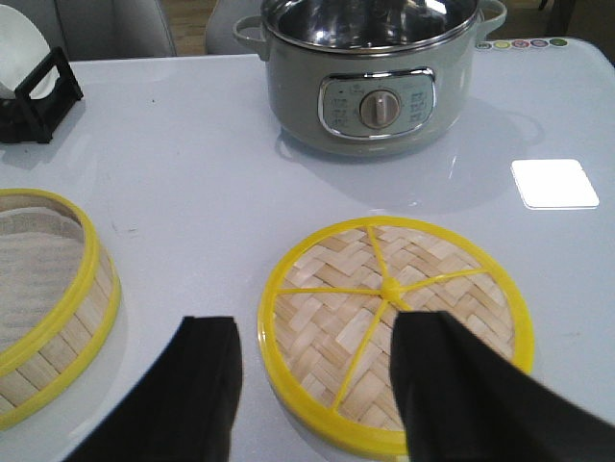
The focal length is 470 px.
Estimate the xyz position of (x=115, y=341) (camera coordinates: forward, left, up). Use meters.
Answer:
(0.408, 0.162, -0.104)

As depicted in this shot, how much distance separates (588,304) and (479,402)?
1.276 ft

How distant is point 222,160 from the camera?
22.77 inches

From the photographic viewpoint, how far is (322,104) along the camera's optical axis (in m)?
0.49

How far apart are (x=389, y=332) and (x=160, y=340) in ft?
0.64

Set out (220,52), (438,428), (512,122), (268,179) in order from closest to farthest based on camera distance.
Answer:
(438,428) → (268,179) → (512,122) → (220,52)

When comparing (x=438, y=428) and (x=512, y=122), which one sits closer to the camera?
(x=438, y=428)

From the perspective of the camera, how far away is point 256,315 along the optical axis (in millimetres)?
418

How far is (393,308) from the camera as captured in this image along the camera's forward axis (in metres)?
0.37

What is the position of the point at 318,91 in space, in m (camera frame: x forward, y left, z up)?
(0.487, -0.014, 0.131)

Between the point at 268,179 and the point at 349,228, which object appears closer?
the point at 349,228

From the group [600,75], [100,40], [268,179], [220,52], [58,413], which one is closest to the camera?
[58,413]

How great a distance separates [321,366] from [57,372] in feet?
0.67

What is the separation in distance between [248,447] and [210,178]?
30.8cm

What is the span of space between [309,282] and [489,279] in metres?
0.15

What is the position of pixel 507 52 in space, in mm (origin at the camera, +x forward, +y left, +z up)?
(713, -304, 250)

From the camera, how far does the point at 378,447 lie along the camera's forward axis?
1.036 ft

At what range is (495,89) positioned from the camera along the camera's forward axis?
64.8cm

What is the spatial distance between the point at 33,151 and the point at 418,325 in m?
0.64

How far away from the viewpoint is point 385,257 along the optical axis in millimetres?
410

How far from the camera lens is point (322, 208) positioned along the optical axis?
0.51 meters

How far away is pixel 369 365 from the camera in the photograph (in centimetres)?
34.4
